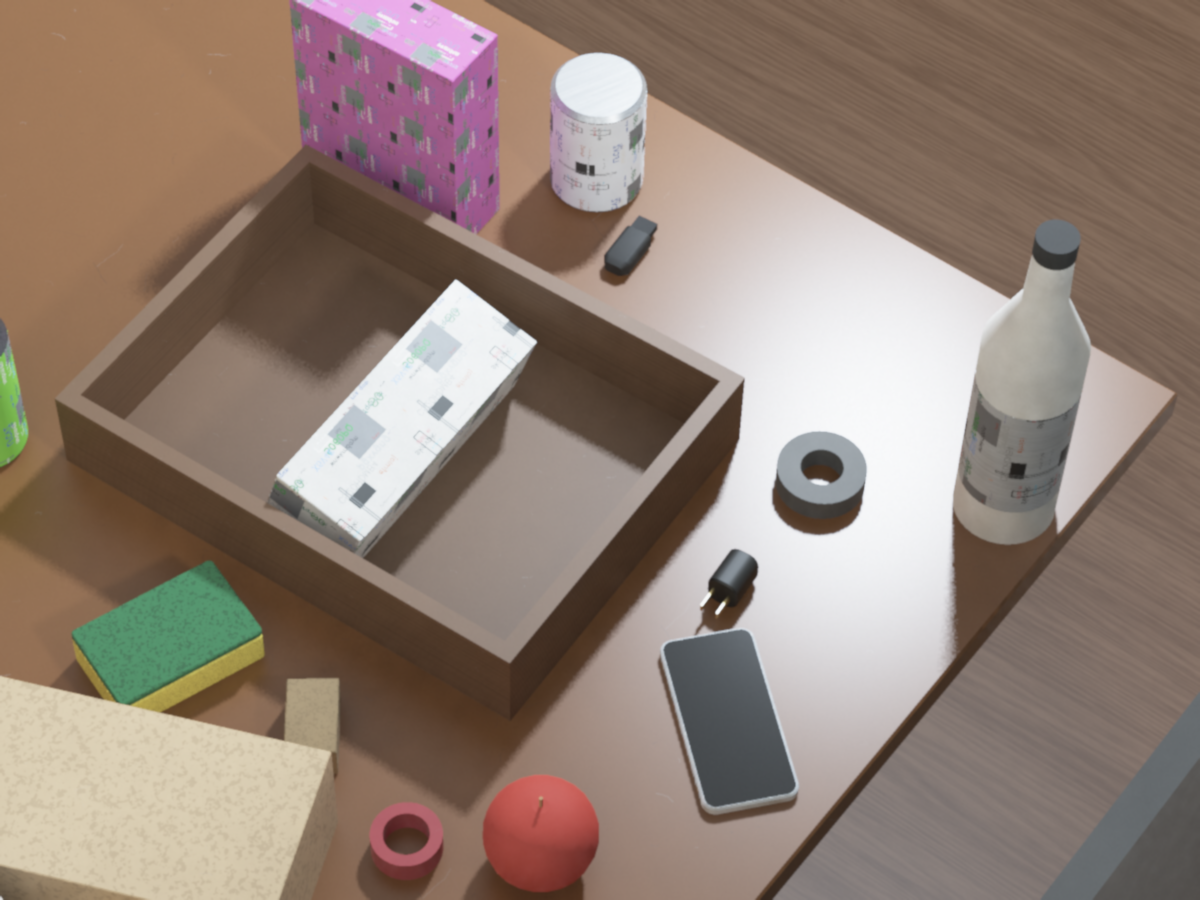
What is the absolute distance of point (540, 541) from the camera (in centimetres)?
231.5

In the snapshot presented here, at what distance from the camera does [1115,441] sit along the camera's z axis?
93.79 inches

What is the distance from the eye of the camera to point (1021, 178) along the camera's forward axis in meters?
3.668

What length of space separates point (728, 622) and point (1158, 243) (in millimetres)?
1483

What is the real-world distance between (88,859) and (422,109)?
25.19 inches

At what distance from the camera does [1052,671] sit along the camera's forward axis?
3.265 m

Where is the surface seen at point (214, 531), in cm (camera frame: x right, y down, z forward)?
(-27.8, 5.9, 229.2)

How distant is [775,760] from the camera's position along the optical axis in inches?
86.67

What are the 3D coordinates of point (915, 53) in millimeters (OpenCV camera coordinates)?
(375, -472, 3783)

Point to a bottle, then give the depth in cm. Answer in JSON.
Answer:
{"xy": [1024, 399], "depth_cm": 218.7}

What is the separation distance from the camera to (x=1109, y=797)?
317.7cm

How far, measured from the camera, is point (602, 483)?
2347 millimetres

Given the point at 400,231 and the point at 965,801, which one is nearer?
the point at 400,231

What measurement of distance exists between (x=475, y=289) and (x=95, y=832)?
0.567 m

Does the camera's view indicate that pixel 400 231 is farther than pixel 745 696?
Yes

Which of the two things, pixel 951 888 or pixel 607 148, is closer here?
pixel 607 148

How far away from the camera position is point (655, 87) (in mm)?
3743

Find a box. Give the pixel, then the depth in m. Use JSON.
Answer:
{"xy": [314, 715], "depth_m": 2.193}

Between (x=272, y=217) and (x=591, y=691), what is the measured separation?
46.3 centimetres
